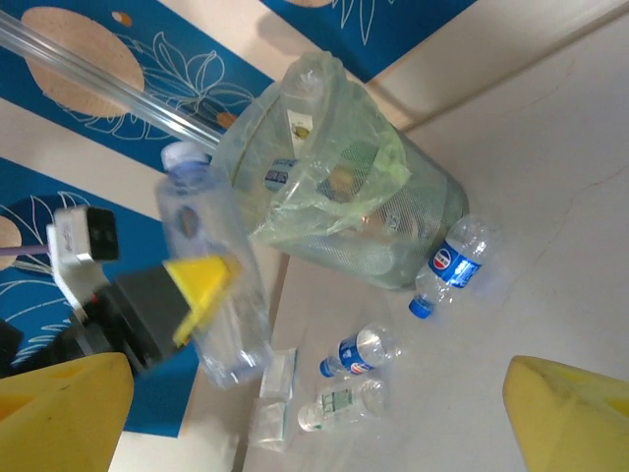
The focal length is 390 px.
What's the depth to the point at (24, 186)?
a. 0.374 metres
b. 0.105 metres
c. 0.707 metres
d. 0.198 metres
c
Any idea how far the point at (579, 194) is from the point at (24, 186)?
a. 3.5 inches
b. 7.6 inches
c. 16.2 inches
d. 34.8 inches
d
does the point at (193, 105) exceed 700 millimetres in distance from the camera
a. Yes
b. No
a
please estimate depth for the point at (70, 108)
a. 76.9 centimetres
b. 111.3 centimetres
a
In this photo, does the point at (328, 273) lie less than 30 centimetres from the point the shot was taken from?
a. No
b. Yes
a
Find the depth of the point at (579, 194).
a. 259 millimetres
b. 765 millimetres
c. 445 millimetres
c
